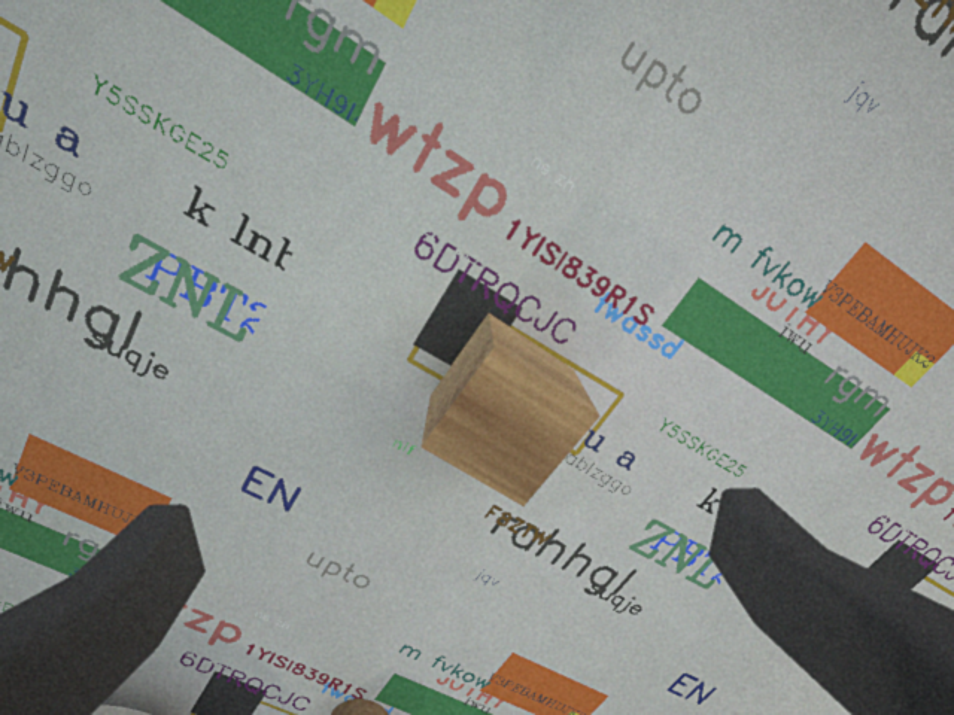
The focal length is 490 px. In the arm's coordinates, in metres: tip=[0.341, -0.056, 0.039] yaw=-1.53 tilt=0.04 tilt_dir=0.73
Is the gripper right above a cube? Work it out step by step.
Cube: pixel (507, 411)
Where the gripper would land: (463, 417)
Gap right in the picture ≈ 0.013 m
Gap up in the picture ≈ 0.001 m
Picture right, in the arm's axes = (cos(yaw), sin(yaw)) = (cos(-1.53), sin(-1.53)) = (0.041, -0.999)
Picture up, in the arm's axes = (-sin(yaw), cos(yaw)) = (0.999, 0.041)
Move = gap right · picture right + gap up · picture up = 0.013 · (0.041, -0.999) + 0.001 · (0.999, 0.041) = (0.002, -0.013) m
Goal = tip + move = (0.341, -0.056) + (0.002, -0.013) = (0.343, -0.069) m
Length of the move = √(0.002² + (-0.013)²) = 0.013 m
Lined up (within 0.02 m)? 0.013 < 0.02, so yes
